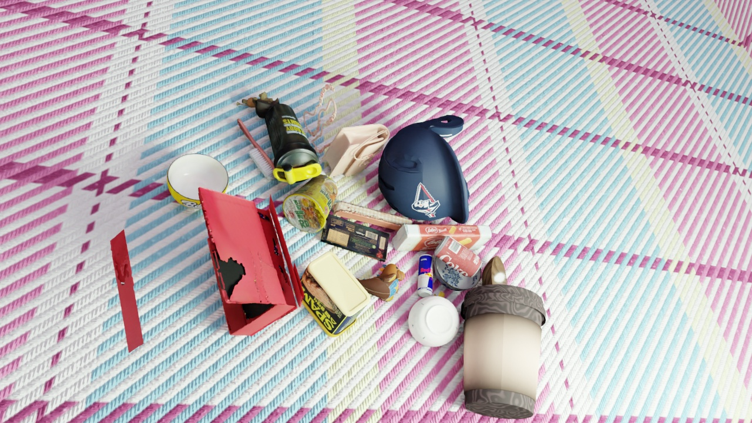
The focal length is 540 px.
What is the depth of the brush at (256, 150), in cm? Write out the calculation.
Edge pixels: (237, 120), (273, 169)
Real size across the line of sight ≈ 13.7 cm
Size in pixels = √((273 - 237)² + (169 - 120)²) = 61 px
Distance = focal length · real size / size in pixels = 540 · 13.7 / 61 = 121.3 cm
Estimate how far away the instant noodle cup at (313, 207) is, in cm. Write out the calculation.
Edge pixels: (324, 174), (300, 230)
Real size across the line of sight ≈ 13.1 cm
Size in pixels = √((324 - 300)² + (230 - 174)²) = 61 px
Distance = focal length · real size / size in pixels = 540 · 13.1 / 61 = 116.0 cm
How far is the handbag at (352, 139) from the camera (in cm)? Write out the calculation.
Edge pixels: (304, 113), (369, 163)
Real size across the line of sight ≈ 18.8 cm
Size in pixels = √((369 - 304)² + (163 - 113)²) = 82 px
Distance = focal length · real size / size in pixels = 540 · 18.8 / 82 = 123.8 cm
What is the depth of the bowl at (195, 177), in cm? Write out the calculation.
Edge pixels: (166, 181), (228, 181)
Real size across the line of sight ≈ 12.4 cm
Size in pixels = 228 - 166 = 62 px
Distance = focal length · real size / size in pixels = 540 · 12.4 / 62 = 108.0 cm
